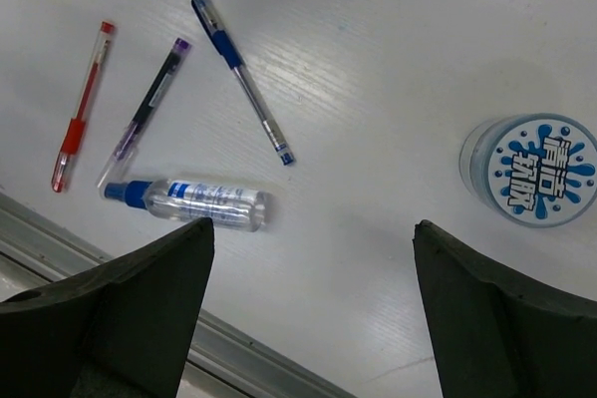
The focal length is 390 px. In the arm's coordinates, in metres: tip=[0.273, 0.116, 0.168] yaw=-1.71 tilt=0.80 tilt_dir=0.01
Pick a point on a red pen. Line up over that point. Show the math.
Red pen: at (72, 143)
Where the gripper would land: (353, 187)
Gap right in the image ≈ -0.238 m
Gap up in the image ≈ 0.034 m
Image right, in the arm's axes = (cos(yaw), sin(yaw)) = (cos(-1.71), sin(-1.71)) = (-0.139, -0.990)
Image up, in the arm's axes = (-sin(yaw), cos(yaw)) = (0.990, -0.139)
Move = gap right * image right + gap up * image up = -0.238 * (-0.139, -0.990) + 0.034 * (0.990, -0.139) = (0.067, 0.231) m
Goal = tip + move = (0.273, 0.116) + (0.067, 0.231) = (0.340, 0.347) m
Length of the move = sqrt(0.067^2 + 0.231^2) = 0.241 m
Already lined up (within 0.02 m)? 0.241 >= 0.02, so no
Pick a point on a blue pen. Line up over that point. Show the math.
Blue pen: at (202, 5)
Where the gripper would land: (353, 187)
Gap right in the image ≈ -0.115 m
Gap up in the image ≈ 0.138 m
Image right, in the arm's axes = (cos(yaw), sin(yaw)) = (cos(-1.71), sin(-1.71)) = (-0.139, -0.990)
Image up, in the arm's axes = (-sin(yaw), cos(yaw)) = (0.990, -0.139)
Move = gap right * image right + gap up * image up = -0.115 * (-0.139, -0.990) + 0.138 * (0.990, -0.139) = (0.153, 0.095) m
Goal = tip + move = (0.273, 0.116) + (0.153, 0.095) = (0.426, 0.211) m
Length of the move = sqrt(0.153^2 + 0.095^2) = 0.180 m
Already lined up (within 0.02 m)? 0.180 >= 0.02, so no
